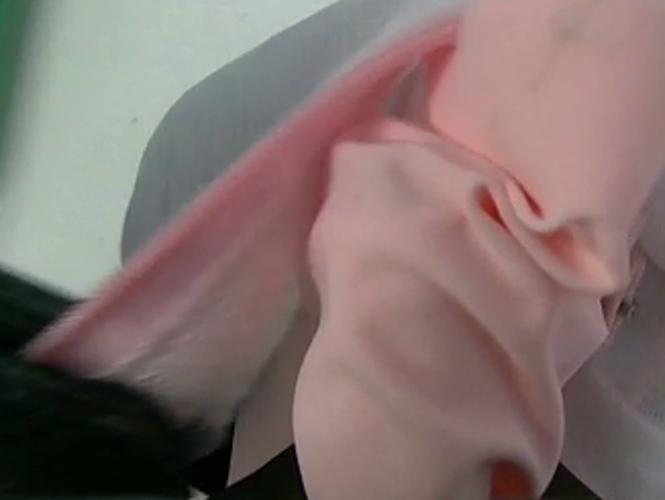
Q1. Say whether the pink bra at <472, 290> is located less than 54 millimetres from the camera that shot this.
A1. no

Q2. Guess how far pixel <119, 398> is from the lens.
A2. about 77 millimetres

Q3. Find the depth of pixel <131, 460>.
A3. about 77 millimetres

Q4. What's the z-distance of pixel <37, 25> from the camera?
A4. about 360 millimetres

Q5. What's the length of the vector from the pink bra at <472, 290> to pixel <131, 460>?
A5. about 35 millimetres

Q6. Now find how far pixel <517, 229> is from pixel <166, 443>.
A6. about 39 millimetres

